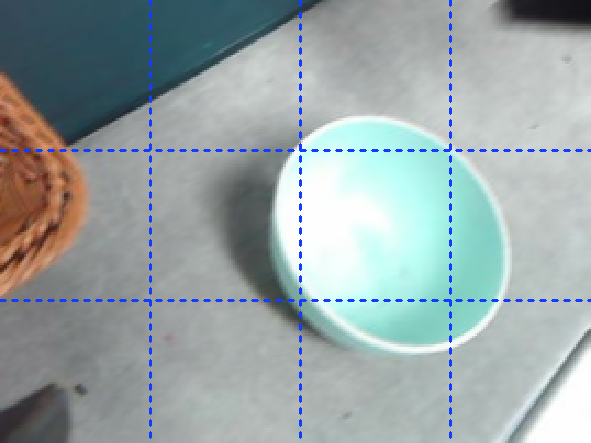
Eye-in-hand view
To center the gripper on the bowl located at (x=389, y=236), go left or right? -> Looks like right.
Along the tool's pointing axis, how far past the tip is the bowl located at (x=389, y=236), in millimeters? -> Close to 286 millimetres.
